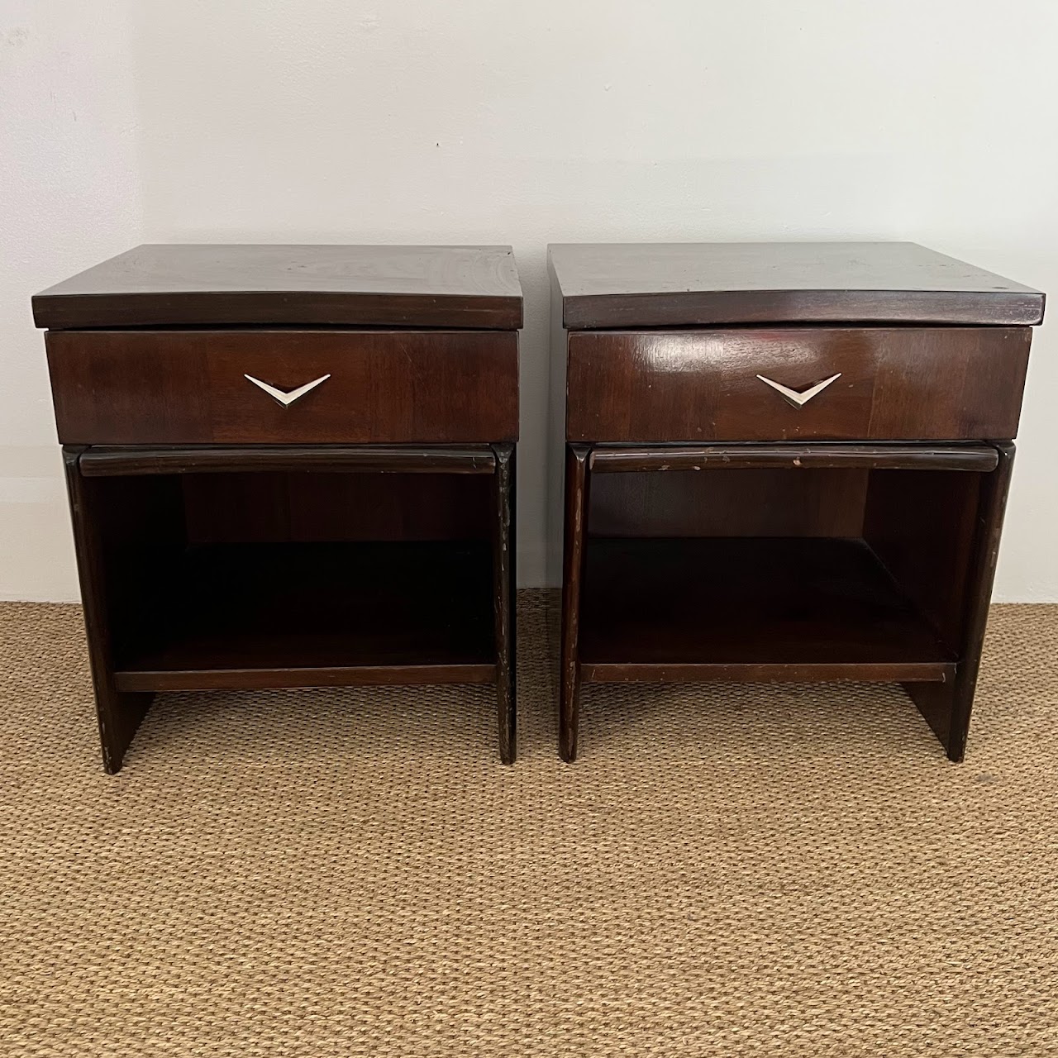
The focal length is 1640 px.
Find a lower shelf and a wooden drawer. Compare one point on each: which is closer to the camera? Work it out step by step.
Lower shelf: pixel (751, 614), depth ~ 211.9 cm
Wooden drawer: pixel (284, 362), depth ~ 183.8 cm
Depths: 183.8 < 211.9
Closer to the camera: wooden drawer
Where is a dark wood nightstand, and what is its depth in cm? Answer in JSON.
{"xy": [291, 469], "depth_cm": 187.7}
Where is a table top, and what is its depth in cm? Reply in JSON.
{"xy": [781, 284], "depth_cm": 187.5}
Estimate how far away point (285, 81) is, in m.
2.181
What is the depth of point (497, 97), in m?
2.195
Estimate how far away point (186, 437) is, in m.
1.861
